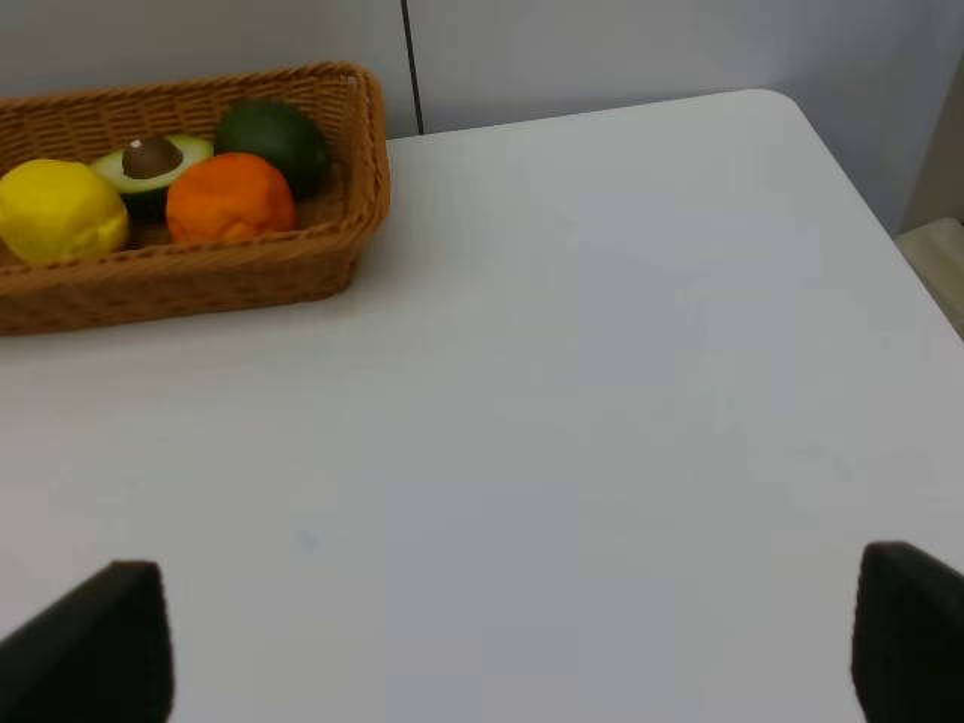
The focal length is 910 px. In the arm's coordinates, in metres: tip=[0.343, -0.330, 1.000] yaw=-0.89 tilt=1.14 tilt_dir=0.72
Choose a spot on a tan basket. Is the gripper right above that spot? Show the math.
Tan basket: at (195, 271)
Spot straight below the gripper: below the image
Offset right in the image ≈ -0.162 m
Offset up in the image ≈ 0.306 m
Image right, in the arm's axes = (cos(yaw), sin(yaw)) = (cos(-0.89), sin(-0.89)) = (0.629, -0.777)
Image up, in the arm's axes = (-sin(yaw), cos(yaw)) = (0.777, 0.629)
Move = offset right · image right + offset up · image up = -0.162 · (0.629, -0.777) + 0.306 · (0.777, 0.629) = (0.136, 0.318) m
Target = tip + move = (0.343, -0.330) + (0.136, 0.318) = (0.479, -0.012) m
Distance to move = √(0.136² + 0.318²) = 0.346 m
Lined up (within 0.02 m)? 0.346 ≥ 0.02, so no
